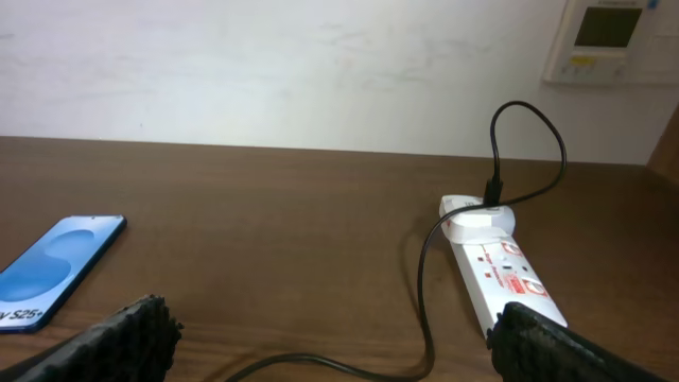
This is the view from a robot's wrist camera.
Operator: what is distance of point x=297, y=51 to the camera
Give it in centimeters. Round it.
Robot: About 55 cm
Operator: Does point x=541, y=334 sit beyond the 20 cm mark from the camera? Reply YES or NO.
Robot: NO
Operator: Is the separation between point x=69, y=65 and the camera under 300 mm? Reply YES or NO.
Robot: NO
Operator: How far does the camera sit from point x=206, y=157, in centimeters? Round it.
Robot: About 59 cm
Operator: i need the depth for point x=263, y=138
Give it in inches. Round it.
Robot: About 25 in
